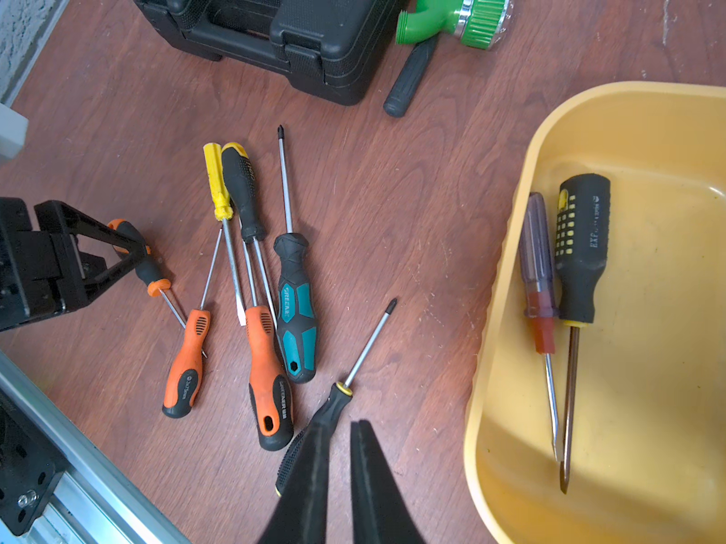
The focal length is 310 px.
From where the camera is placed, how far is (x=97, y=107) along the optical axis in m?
0.325

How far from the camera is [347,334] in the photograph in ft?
0.814

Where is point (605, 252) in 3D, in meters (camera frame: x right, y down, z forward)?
(0.151, -0.011, 0.201)

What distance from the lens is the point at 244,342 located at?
26.0 centimetres

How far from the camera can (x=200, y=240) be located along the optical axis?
279 millimetres

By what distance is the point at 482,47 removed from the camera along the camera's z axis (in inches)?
9.86

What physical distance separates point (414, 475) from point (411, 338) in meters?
0.091

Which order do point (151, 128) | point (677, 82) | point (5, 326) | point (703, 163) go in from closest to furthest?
point (5, 326) → point (703, 163) → point (677, 82) → point (151, 128)

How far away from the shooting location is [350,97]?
26.1 cm

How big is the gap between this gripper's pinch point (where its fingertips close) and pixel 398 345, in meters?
0.149

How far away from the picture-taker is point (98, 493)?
26.1 cm

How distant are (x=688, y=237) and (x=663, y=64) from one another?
0.417 feet

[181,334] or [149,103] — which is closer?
[181,334]

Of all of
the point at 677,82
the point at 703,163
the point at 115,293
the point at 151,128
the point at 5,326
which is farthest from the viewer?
the point at 151,128

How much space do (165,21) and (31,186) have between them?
0.776 ft

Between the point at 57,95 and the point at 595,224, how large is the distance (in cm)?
55.6

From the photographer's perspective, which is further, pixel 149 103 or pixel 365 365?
pixel 149 103

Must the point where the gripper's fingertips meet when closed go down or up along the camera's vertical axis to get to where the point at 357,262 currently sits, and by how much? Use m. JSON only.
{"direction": "up", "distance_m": 0.057}

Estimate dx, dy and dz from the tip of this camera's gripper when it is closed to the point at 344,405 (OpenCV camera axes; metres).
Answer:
(-0.009, 0.044, 0.135)

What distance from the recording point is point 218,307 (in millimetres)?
268

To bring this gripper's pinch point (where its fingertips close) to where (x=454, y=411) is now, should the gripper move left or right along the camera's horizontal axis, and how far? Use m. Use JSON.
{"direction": "right", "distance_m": 0.072}

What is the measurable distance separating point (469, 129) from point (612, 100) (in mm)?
94

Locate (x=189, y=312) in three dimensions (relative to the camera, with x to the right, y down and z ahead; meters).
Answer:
(-0.160, 0.034, 0.271)

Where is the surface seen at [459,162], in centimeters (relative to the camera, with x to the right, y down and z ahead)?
(7.7, -8.3, 25.4)

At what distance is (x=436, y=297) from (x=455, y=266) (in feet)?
0.088

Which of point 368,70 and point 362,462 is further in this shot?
point 368,70

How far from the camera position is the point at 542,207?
0.724 feet
